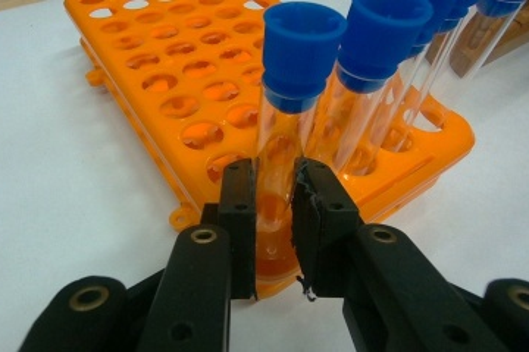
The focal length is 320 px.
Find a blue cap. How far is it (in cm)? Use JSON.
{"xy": [304, 25], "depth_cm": 5.9}
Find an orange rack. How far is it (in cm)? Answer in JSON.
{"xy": [174, 50], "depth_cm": 18.3}
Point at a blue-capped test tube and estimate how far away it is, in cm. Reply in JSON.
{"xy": [385, 22], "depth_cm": 5.4}
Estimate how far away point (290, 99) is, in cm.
6.2
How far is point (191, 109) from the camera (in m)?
0.15
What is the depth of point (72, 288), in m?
0.06
